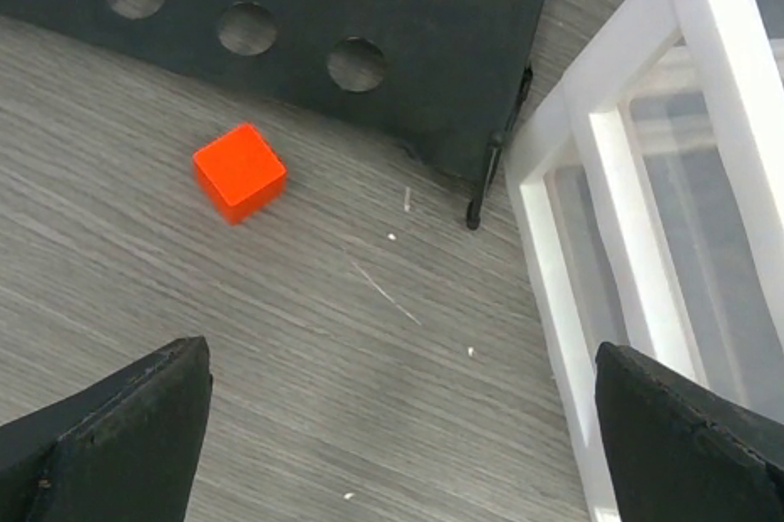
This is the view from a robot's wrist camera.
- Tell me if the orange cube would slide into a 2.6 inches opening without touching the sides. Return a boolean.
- True
